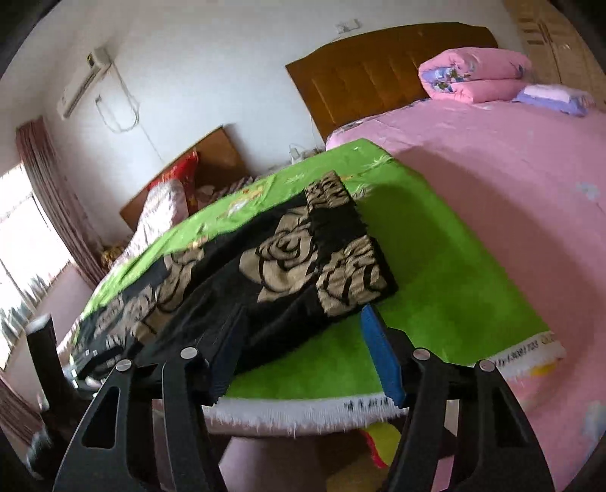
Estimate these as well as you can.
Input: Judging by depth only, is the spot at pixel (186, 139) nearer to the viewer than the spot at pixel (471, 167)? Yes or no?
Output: No
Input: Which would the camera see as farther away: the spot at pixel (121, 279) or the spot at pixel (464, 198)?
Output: The spot at pixel (121, 279)
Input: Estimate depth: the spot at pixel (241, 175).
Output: 67.9in
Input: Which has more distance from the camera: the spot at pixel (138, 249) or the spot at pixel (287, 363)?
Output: The spot at pixel (138, 249)
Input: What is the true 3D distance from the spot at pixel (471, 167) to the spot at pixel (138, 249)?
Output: 77.3in
